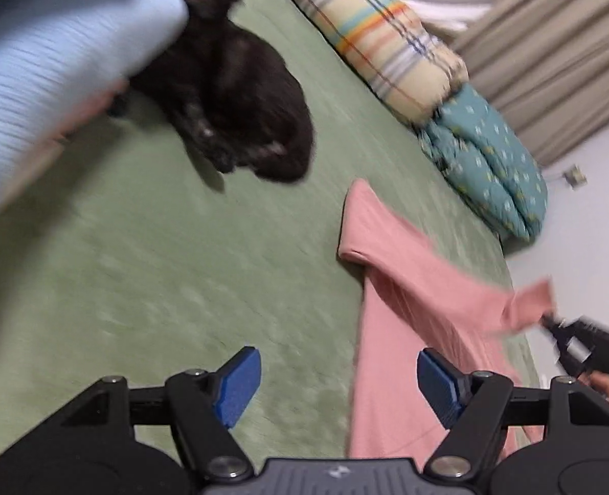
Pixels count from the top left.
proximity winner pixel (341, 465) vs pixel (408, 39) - Pixel (341, 465)
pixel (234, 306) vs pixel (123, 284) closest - Pixel (123, 284)
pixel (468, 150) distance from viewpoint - 1.33 m
